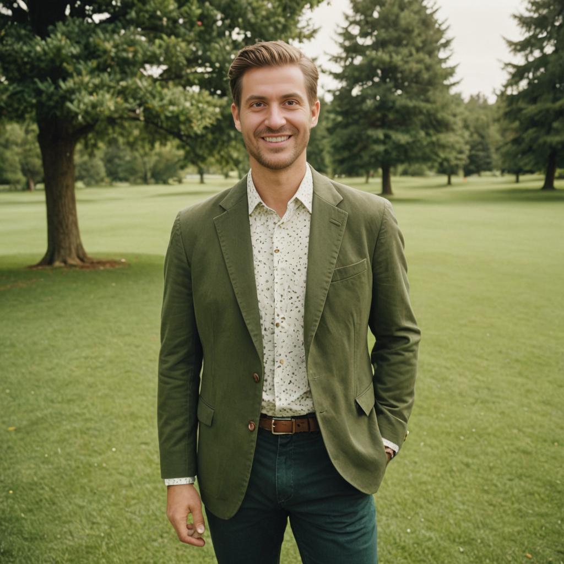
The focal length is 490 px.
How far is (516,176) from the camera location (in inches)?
2500

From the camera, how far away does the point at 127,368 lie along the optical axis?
6.39m

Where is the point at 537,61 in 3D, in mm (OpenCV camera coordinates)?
(22045, -19001, 42219)

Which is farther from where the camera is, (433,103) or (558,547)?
(433,103)

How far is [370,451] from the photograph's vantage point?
1.97 m

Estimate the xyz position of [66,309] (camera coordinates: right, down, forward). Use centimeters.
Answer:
(-405, 51, 918)

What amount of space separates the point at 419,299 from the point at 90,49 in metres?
8.15

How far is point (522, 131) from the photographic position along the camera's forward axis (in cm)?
4378

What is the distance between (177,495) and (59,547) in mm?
2018

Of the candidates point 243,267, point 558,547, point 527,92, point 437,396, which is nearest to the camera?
point 243,267

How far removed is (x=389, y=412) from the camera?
207 cm

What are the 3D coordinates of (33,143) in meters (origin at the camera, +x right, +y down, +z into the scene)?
(-8.45, -4.72, 16.66)

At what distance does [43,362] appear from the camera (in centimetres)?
659

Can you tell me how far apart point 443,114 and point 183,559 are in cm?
4607

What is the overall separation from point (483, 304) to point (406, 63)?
39.0 meters

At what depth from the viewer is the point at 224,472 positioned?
6.39ft

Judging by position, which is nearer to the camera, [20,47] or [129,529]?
[129,529]

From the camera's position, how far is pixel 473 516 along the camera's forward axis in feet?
11.9

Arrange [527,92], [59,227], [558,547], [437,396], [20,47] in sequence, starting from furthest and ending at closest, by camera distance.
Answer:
[527,92] → [59,227] → [20,47] → [437,396] → [558,547]

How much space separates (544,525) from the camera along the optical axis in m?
3.52

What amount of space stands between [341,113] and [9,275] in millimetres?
39065

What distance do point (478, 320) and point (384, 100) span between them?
1530 inches

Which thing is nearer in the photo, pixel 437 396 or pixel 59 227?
pixel 437 396
